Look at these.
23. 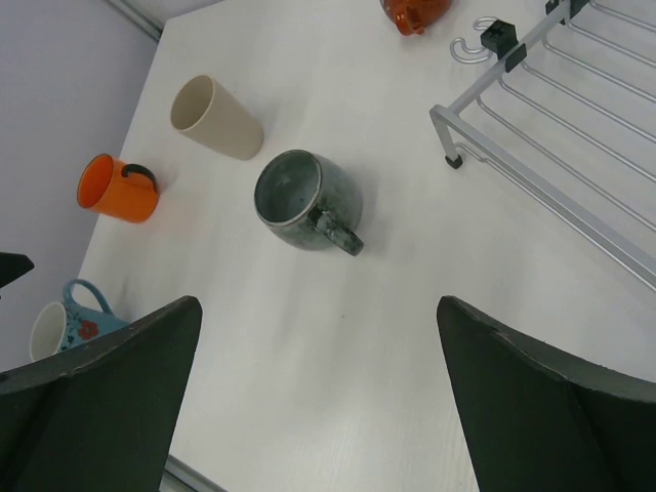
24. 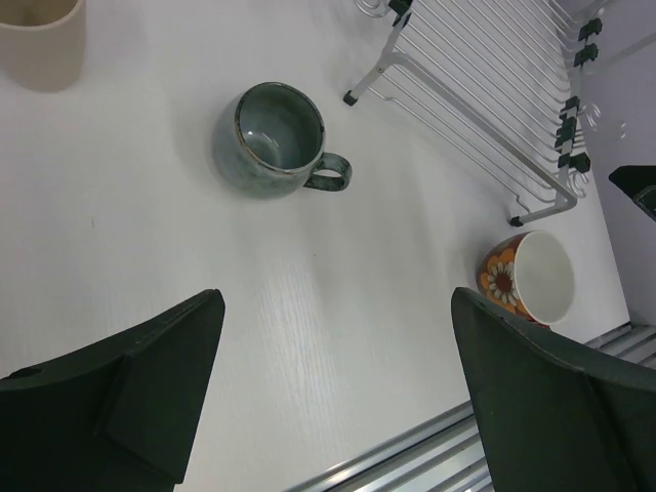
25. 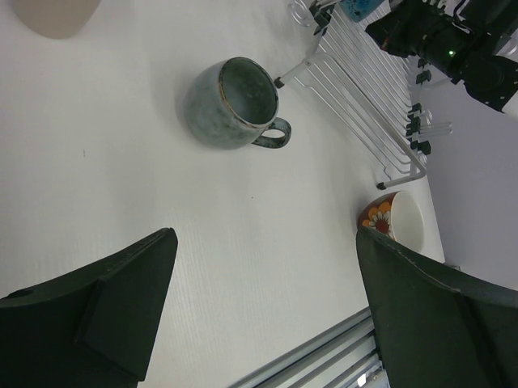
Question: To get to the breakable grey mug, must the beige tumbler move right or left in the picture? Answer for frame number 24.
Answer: Right

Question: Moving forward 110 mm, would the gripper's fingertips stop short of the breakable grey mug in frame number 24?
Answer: Yes

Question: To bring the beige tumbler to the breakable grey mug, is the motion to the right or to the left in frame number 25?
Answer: Right

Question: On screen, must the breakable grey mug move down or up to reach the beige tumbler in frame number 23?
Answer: Up

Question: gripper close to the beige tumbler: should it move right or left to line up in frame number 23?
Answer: Left

